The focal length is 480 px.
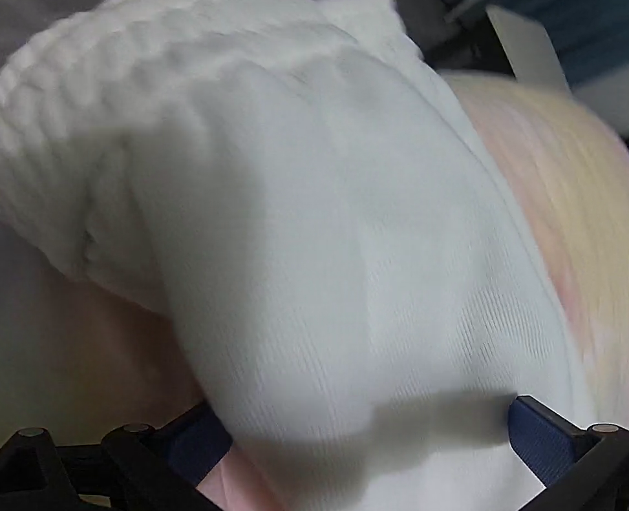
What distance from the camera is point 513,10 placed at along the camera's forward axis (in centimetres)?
159.8

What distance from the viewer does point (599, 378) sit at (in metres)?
0.362

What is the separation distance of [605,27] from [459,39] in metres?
0.784

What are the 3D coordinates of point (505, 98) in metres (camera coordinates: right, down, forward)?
(0.166, -0.143, 0.390)

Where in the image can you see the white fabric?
[356,289]

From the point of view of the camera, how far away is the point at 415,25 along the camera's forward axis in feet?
5.225

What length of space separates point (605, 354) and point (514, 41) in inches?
37.70

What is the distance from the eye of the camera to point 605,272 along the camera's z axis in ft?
1.294

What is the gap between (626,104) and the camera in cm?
148.9

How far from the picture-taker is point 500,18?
1040 mm

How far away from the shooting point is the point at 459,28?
1.777 meters

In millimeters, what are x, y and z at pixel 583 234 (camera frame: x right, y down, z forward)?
(234, -22, 378)

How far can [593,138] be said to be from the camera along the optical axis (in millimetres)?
472
